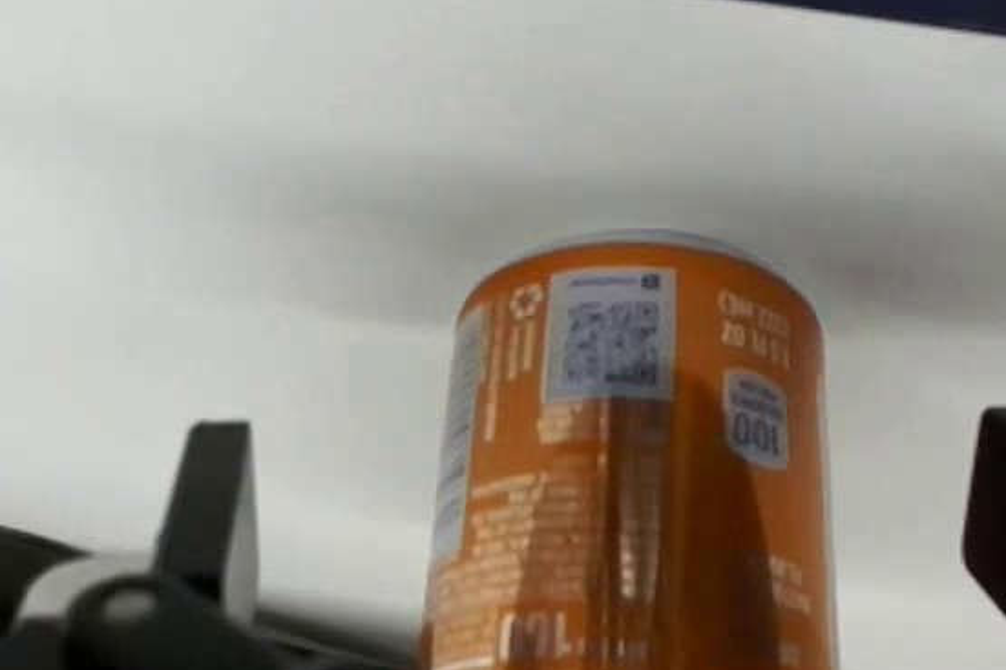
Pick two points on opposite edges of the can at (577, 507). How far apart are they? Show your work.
True size ≈ 5.4 cm
Edges: (434, 514), (825, 496)
Size in pixels = sqrt((825 - 434)^2 + (514 - 496)^2) = 391 px
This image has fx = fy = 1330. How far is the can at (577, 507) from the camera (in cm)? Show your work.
Depth = focal length * true size / size in pixels = 1330 * 5.4 / 391 = 18.4 cm
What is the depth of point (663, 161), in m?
0.181
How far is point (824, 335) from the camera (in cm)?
21.2
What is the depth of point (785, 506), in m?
0.180
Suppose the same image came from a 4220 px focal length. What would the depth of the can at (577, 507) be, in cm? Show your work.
Depth = focal length * true size / size in pixels = 4220 * 5.4 / 391 = 58.3 cm
